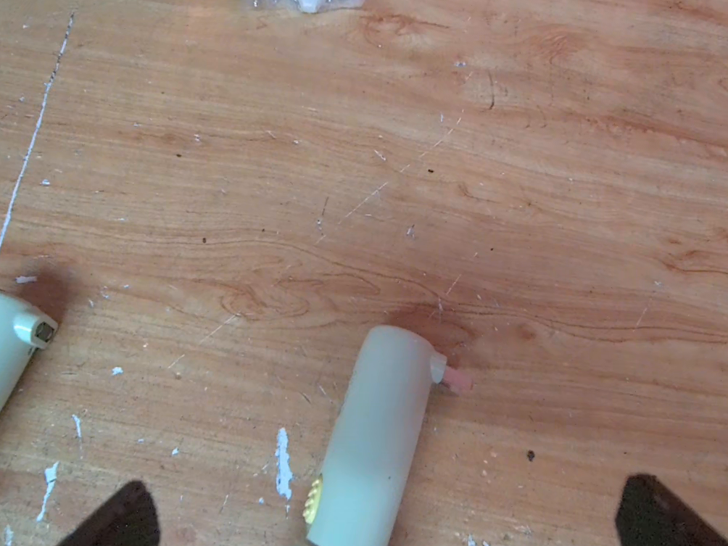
TCP lateral offset to the pale flashlight located at column 372, row 441:
Left 0.8 cm
the pale flashlight located at column 372, row 441 distance to camera:
20.4 cm
